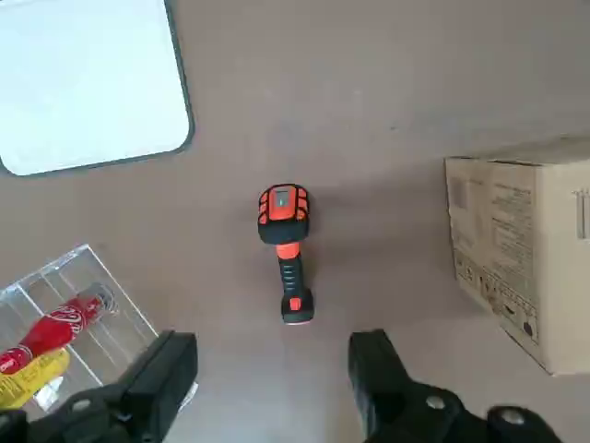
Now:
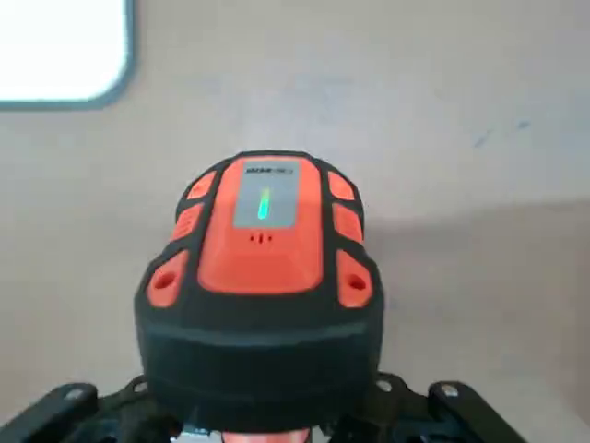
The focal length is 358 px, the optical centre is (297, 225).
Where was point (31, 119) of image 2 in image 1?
[147, 163]
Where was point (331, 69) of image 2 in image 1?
[292, 115]
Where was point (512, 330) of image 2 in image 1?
[407, 235]
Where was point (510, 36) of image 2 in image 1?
[381, 84]
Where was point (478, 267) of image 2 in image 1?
[384, 204]
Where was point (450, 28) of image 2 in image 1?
[349, 85]
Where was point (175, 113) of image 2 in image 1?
[218, 149]
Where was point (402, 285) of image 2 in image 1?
[346, 219]
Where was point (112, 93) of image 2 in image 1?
[184, 144]
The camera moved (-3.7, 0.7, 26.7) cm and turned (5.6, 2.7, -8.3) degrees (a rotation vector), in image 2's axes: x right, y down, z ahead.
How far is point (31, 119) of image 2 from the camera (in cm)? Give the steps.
In image 1: (147, 163)
Lens distortion: small
Corrected for the turn = (147, 163) rotated by (-5.6, -2.7, 8.3) degrees = (137, 175)
Disparity in x = 137 - 31 = 106 px
Pixels from centre = 137 - 297 = -160 px
Depth = (focal length * move right - pixels from centre * move ahead) / disparity = (358 * (-3.7) - (-160) * 26.7) / 106 = (-1324.6 - (-4272)) / 106 = 2947.4 / 106 = 27.8 cm
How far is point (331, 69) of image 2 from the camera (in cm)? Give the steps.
In image 1: (292, 115)
Lens distortion: small
Corrected for the turn = (292, 115) rotated by (-5.6, -2.7, 8.3) degrees = (289, 151)
Disparity in y = 151 - 69 = 82 px
Pixels from centre = 151 - 225 = -74 px
Depth = (focal length * move down - pixels from centre * move ahead) / disparity = (358 * 0.7 - (-74) * 26.7) / 82 = (250.6 - (-1975.8)) / 82 = 2226.4 / 82 = 27.2 cm
